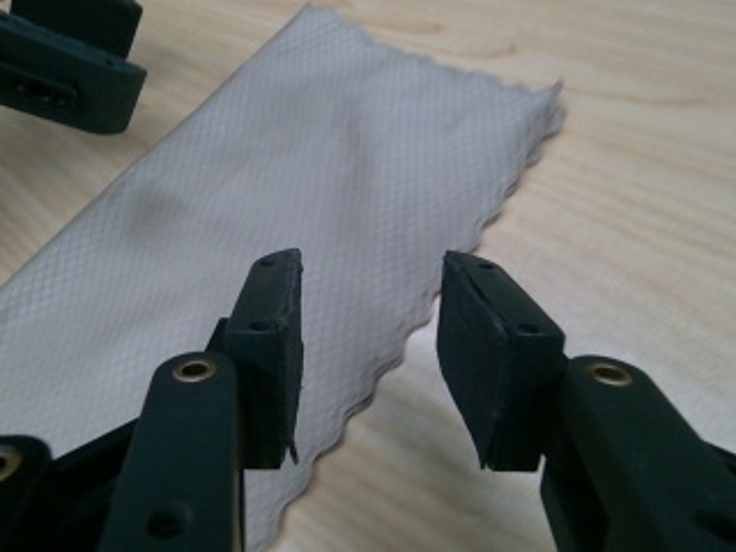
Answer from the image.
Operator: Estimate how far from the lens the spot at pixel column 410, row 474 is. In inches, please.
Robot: 4.8 in.
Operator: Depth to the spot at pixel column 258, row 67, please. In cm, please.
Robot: 21.0 cm from the camera.
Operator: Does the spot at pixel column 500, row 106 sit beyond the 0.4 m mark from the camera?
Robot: no
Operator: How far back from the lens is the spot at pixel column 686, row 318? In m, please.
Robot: Close to 0.135 m.
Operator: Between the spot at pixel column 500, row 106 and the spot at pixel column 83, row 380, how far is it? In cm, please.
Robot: The distance is about 16.5 cm.
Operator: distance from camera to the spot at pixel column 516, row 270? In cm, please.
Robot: About 14.8 cm from the camera.
